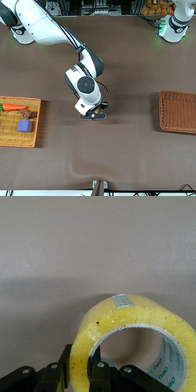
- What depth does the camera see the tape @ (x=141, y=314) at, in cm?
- 12 centimeters
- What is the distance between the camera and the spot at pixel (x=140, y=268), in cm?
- 21 centimeters
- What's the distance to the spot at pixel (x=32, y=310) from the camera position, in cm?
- 22 centimeters
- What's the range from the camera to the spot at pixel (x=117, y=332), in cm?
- 21 centimeters
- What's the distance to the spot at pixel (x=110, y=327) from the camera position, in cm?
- 12 centimeters
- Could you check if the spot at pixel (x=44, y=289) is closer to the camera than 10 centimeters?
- no
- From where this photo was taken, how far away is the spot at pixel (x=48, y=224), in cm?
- 21 centimeters
